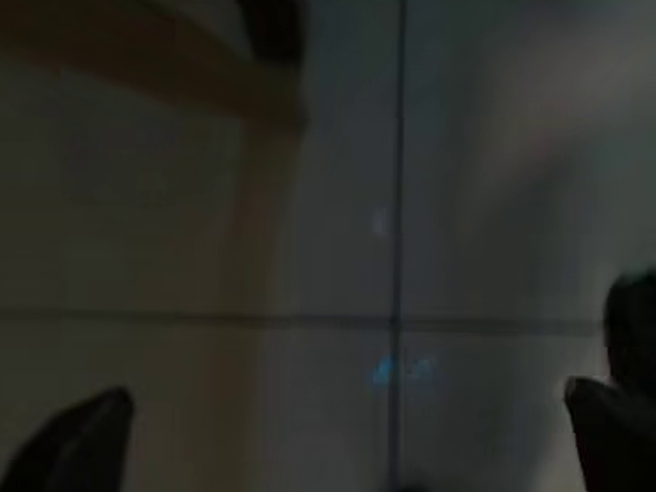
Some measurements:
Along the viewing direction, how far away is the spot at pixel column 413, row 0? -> 26.2 in
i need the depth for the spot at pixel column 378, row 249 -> 25.3 in
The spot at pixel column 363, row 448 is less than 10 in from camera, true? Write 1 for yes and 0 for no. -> 0
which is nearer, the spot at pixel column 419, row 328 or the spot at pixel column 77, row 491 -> the spot at pixel column 77, row 491
